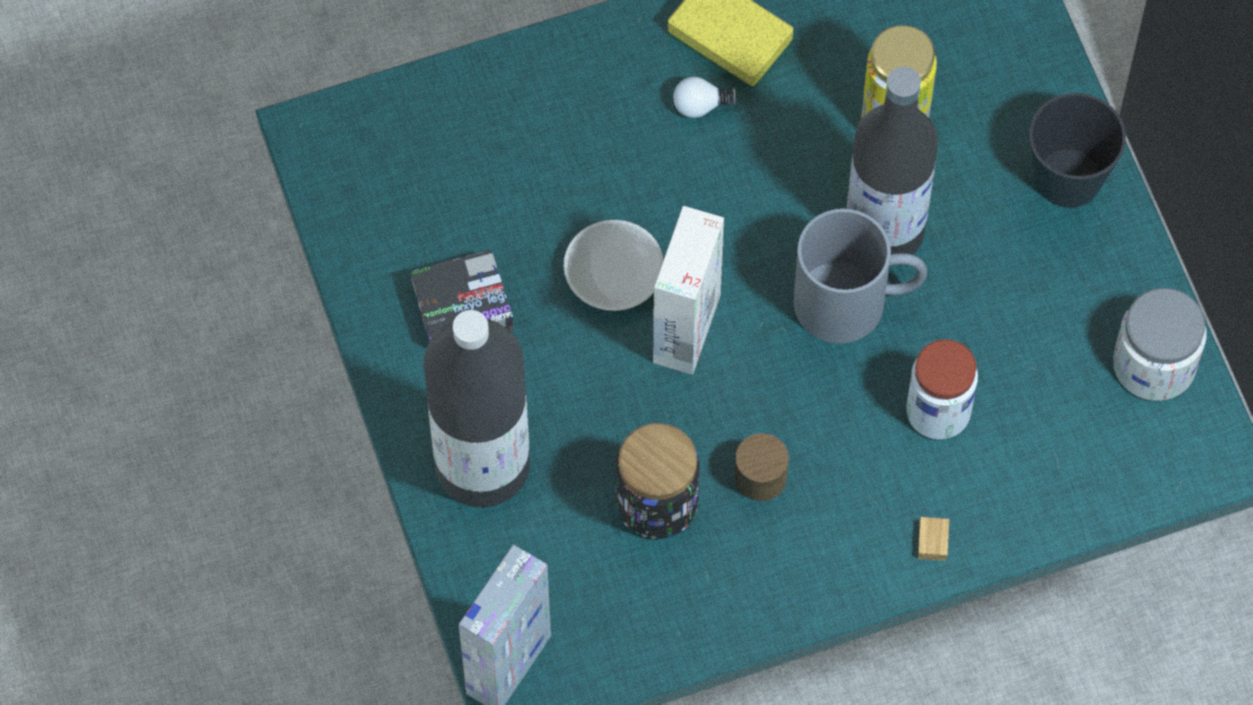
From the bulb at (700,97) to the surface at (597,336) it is 0.8 ft.
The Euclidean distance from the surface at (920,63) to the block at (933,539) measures 1.5 ft.
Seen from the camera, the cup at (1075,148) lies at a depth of 13.0 ft.
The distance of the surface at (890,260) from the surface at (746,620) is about 1.2 ft.
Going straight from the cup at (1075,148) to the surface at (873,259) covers 0.8 ft.
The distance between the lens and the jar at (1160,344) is 12.4 ft.
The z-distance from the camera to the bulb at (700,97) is 13.0 ft.
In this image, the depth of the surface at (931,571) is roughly 12.5 ft.
